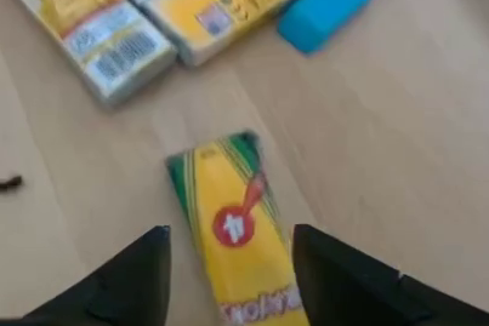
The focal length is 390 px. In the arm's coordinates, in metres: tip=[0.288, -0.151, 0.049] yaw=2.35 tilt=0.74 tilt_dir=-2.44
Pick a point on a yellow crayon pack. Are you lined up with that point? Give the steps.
Yellow crayon pack: pixel (117, 49)
Spot straight below the gripper: (220, 254)
Gap right in the picture ≈ -0.042 m
Gap up in the picture ≈ 0.085 m
Picture right, in the arm's axes = (cos(yaw), sin(yaw)) = (cos(2.35), sin(2.35)) = (-0.703, 0.711)
Picture up, in the arm's axes = (-sin(yaw), cos(yaw)) = (-0.711, -0.703)
Move = gap right * picture right + gap up * picture up = -0.042 * (-0.703, 0.711) + 0.085 * (-0.711, -0.703) = (-0.031, -0.090) m
New position = tip + move = (0.288, -0.151) + (-0.031, -0.090) = (0.257, -0.241) m
Length of the move = sqrt((-0.031)^2 + (-0.090)^2) = 0.095 m
Lined up (within 0.02 m)? 0.095 >= 0.02, so no
